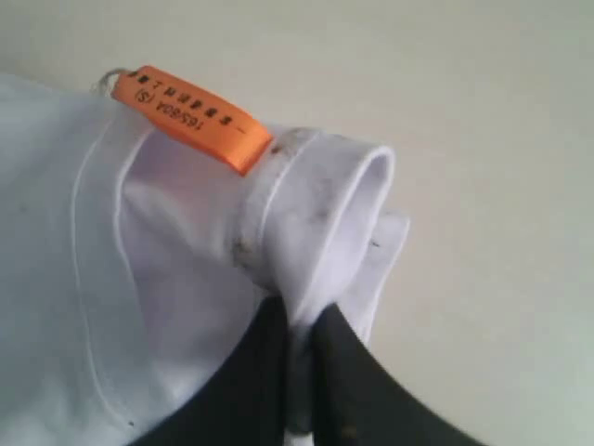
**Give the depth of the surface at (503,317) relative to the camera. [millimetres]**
Approximately 218 mm.

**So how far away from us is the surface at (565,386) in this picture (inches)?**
Approximately 8.4 in.

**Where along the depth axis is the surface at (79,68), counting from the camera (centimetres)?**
Approximately 23.2 cm.

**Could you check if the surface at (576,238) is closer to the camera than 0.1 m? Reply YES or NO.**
NO.

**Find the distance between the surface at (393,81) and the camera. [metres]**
Approximately 0.235 m.

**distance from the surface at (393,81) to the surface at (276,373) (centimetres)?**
Approximately 18.7 cm.

